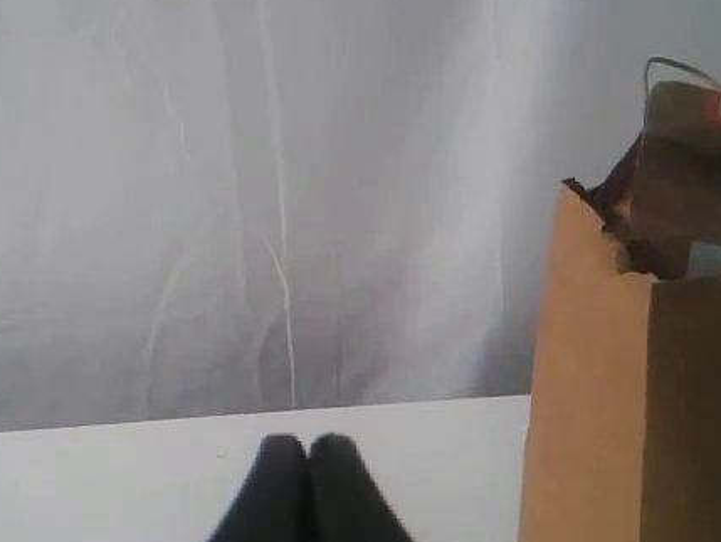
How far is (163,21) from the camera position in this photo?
693 millimetres

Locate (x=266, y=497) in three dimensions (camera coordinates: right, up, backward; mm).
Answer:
(-11, -26, -95)

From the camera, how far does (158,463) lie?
0.650m

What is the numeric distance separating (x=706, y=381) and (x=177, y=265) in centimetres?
57.5

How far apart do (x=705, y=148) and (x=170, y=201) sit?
0.563 meters

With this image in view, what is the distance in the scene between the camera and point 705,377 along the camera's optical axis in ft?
0.851

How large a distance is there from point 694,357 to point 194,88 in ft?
1.810

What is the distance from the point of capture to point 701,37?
2.527 ft

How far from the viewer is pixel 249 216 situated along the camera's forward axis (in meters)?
0.760

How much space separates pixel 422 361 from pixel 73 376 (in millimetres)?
343

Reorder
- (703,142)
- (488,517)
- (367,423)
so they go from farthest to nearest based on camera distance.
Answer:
(367,423) > (488,517) > (703,142)

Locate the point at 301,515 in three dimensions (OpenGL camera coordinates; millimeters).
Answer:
(-7, -27, -91)

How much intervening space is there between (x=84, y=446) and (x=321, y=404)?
247 mm

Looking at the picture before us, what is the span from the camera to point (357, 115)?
746 mm

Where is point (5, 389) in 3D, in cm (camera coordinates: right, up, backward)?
(-34.1, -11.4, -77.5)

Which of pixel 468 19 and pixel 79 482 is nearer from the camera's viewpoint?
pixel 79 482

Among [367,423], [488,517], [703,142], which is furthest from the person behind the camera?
[367,423]

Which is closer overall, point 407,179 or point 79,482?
point 79,482

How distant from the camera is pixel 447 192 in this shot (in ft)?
2.564

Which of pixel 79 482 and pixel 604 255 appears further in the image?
pixel 79 482

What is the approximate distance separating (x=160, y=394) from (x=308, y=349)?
15.2 cm

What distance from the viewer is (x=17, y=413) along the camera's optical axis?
78.4cm

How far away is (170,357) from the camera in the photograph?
79.0 cm
